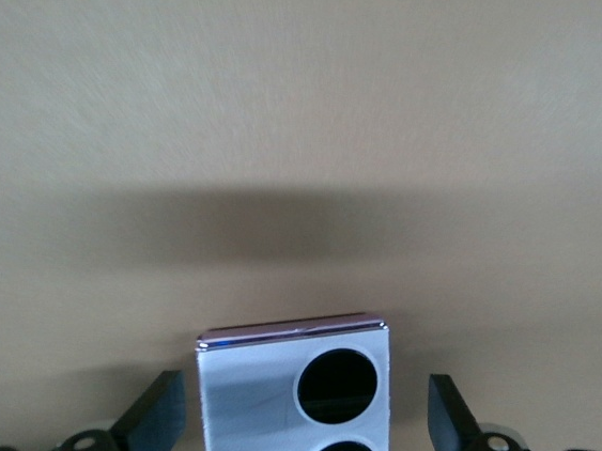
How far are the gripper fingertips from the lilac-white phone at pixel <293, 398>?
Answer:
Around 1.0 centimeters to the lilac-white phone at pixel <293, 398>.
